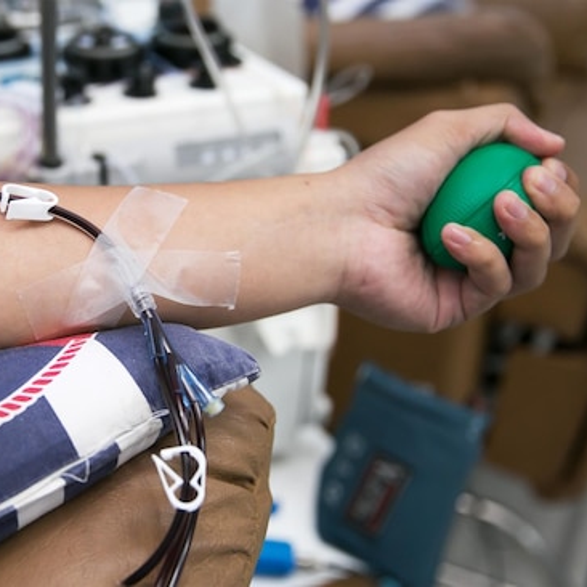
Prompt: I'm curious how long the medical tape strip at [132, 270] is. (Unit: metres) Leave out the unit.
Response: 0.090

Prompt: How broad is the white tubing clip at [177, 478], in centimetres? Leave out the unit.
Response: 1.6

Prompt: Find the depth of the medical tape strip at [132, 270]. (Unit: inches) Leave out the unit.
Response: 21.2

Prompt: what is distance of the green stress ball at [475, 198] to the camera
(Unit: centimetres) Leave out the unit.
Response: 57.5

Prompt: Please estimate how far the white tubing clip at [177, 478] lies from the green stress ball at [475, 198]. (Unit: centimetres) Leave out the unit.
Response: 19.4

